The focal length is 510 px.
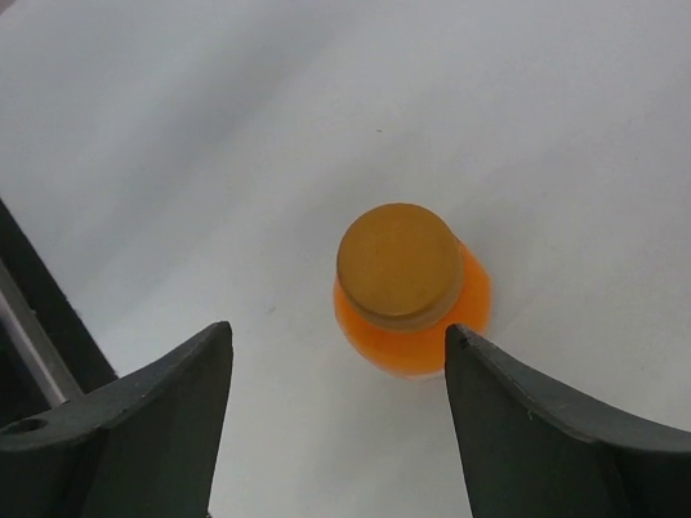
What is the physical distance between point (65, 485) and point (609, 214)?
0.899ft

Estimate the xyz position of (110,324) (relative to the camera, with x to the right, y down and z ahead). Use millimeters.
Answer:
(-146, 40, 309)

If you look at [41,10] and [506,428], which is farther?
[41,10]

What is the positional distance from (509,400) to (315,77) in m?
0.28

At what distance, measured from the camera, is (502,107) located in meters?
0.30

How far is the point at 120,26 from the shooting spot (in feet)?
1.25

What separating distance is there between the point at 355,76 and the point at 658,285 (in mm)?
211

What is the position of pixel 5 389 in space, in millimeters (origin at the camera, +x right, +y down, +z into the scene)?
(-207, 80, 299)

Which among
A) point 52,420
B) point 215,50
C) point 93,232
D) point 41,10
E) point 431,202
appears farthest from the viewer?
point 41,10

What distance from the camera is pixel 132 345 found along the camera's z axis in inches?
11.84

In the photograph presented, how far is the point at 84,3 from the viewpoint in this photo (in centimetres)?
39.8

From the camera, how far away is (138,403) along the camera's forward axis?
86 millimetres

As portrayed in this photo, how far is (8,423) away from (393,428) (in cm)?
23.0

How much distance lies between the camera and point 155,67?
0.36 meters

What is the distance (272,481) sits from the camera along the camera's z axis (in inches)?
10.24

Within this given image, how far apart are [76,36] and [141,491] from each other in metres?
0.41

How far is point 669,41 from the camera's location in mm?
288

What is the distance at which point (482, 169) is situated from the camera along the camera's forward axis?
28.8 centimetres

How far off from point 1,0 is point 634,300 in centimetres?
54.2

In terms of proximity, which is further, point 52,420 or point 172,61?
point 172,61

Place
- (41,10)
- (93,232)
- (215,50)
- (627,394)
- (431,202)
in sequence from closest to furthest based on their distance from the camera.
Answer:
(627,394) < (431,202) < (93,232) < (215,50) < (41,10)

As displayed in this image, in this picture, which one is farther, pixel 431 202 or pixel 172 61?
pixel 172 61

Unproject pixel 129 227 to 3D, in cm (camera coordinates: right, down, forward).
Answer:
(-14.0, -2.0, 32.7)
